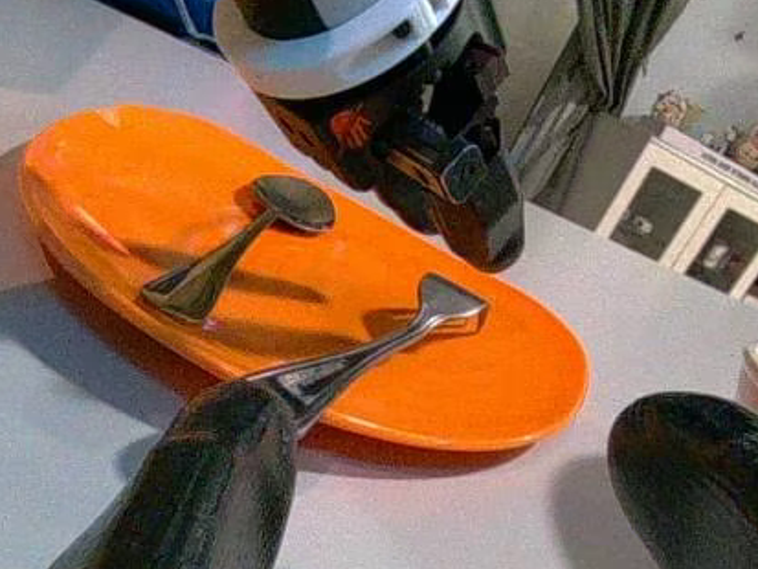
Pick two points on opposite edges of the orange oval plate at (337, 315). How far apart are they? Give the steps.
Real size ≈ 19.7 cm
Edges: (28, 147), (552, 433)
Size in the image = √((552 - 28)² + (433 - 147)²) = 597 px
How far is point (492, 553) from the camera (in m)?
0.191
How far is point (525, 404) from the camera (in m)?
0.266
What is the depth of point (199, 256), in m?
0.260
